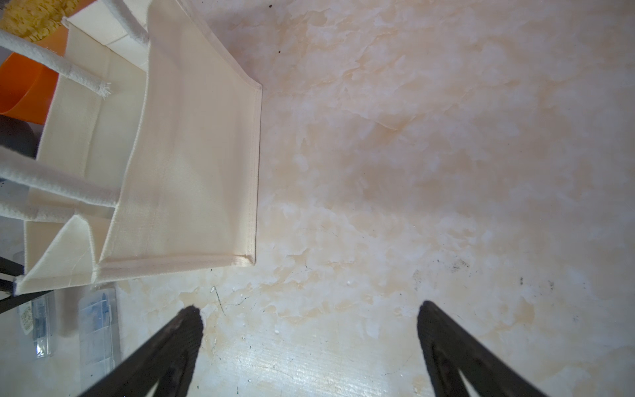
**Question:** To point the jaws dead-on at the bag seen at (142, 177), how much should they move horizontally and vertically in the end effector's frame in inches? Format: JSON Count left and up as positive.
**Answer:** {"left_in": 4.9, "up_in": 1.0}

**Question:** After going 2 inches forward, am I still short of the bag seen at (142, 177)? Format: JSON
**Answer:** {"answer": true}

